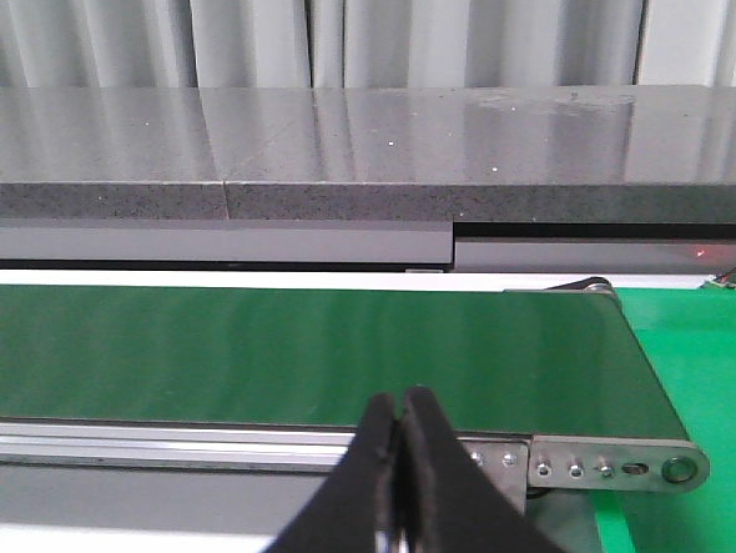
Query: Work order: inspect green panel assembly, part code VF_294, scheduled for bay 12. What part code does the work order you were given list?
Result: The part code listed is VF_294.
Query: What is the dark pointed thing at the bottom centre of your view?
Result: Probably the tip of your gripper
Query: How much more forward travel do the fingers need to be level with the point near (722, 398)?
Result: approximately 26.9 centimetres
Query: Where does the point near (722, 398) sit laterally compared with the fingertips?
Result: right by 21.8 centimetres
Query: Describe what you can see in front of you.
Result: A dark green flat panel with a metal rail along its front edge sits beside a bright green surface, with a speckled grey slab and white vertical panels behind it and a dark, blurry pointed shape at the bottom.
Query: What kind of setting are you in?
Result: An indoor workspace or lab
